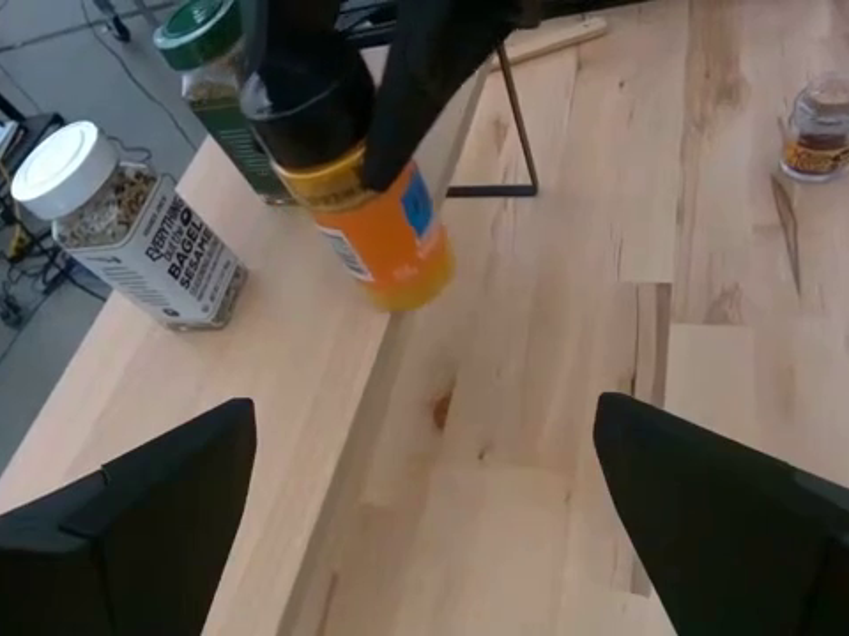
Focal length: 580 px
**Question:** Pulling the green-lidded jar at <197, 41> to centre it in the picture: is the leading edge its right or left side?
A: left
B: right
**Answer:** B

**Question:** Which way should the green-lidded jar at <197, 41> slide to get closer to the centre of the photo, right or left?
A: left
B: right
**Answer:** B

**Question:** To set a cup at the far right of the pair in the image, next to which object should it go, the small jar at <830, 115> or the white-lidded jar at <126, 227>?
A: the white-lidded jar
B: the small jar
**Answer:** B

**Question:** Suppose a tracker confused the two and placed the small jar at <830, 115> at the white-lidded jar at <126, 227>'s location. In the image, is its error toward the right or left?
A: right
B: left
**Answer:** B

